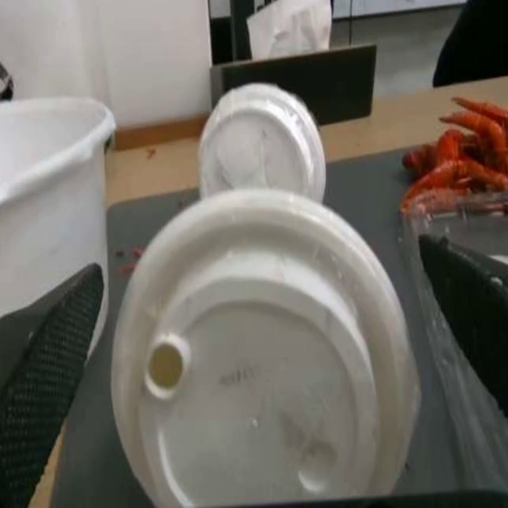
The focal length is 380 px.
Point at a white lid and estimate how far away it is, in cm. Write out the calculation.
Location: (264, 379)
Edges: (113, 355), (407, 335)
Span in pixels = sqrt((407 - 113)**2 + (355 - 335)**2) = 295 px
Real span ~ 8.4 cm
Distance from the camera = focal length * real span / span in pixels = 380 * 8.4 / 295 = 10.8 cm
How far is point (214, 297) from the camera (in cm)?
9.8
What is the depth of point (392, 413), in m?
0.10
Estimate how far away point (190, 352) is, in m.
0.10
